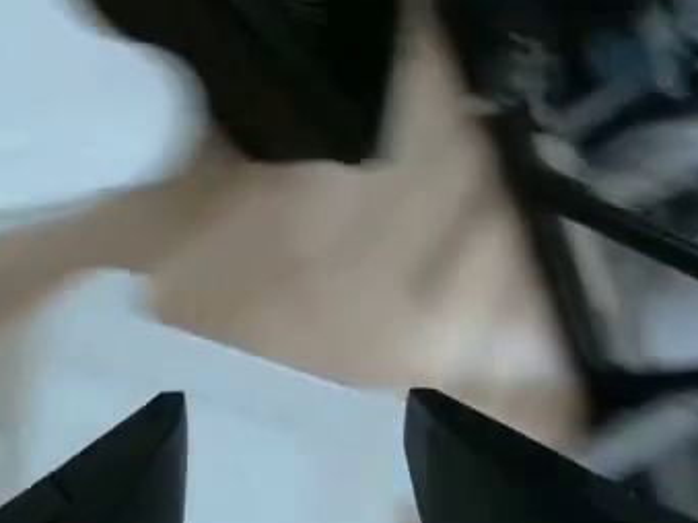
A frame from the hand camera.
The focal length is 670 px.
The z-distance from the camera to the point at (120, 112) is 26.3 centimeters.
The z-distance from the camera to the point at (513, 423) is 53.7 centimeters.
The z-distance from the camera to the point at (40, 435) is 20.6 centimeters.
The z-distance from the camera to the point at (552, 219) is 63.8 centimeters.
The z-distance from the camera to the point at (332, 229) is 37.7 centimeters.
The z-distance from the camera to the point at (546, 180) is 61.9 centimeters.
